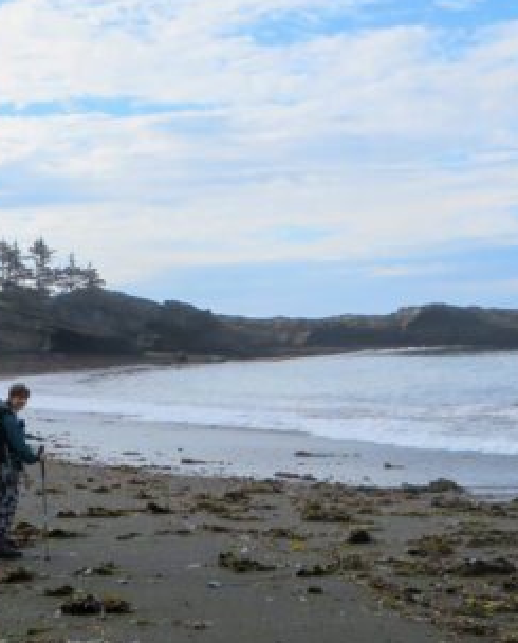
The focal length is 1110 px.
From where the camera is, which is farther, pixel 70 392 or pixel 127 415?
pixel 70 392

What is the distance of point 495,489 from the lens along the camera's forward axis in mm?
15559

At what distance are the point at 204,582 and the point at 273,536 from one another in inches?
96.2

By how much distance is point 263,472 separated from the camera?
59.2 ft

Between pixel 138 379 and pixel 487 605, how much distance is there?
4753 centimetres

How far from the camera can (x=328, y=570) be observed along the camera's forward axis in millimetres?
9171

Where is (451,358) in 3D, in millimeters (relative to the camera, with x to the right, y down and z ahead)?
(12788, 2484, 73141)

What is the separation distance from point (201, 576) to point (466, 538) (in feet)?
10.6

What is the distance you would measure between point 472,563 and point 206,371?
56.9 m

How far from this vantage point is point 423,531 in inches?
451

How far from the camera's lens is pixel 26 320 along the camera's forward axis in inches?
2793

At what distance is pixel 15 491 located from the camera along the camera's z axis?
32.9 ft

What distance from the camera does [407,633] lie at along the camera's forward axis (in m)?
7.01

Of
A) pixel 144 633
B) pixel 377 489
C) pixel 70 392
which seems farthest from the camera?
pixel 70 392

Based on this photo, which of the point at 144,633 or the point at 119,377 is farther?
the point at 119,377

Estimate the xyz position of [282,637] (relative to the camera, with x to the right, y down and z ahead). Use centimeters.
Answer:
(15, 193, 690)

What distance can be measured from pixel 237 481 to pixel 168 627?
30.2ft

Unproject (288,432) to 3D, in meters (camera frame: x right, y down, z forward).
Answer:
(0.70, 2.56, 25.86)

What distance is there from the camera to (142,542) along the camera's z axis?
34.6ft

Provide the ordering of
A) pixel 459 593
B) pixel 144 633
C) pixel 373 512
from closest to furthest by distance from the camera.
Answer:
pixel 144 633, pixel 459 593, pixel 373 512

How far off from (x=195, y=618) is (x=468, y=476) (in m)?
10.3

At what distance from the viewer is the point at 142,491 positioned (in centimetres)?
1468

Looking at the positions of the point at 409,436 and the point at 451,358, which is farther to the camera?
the point at 451,358
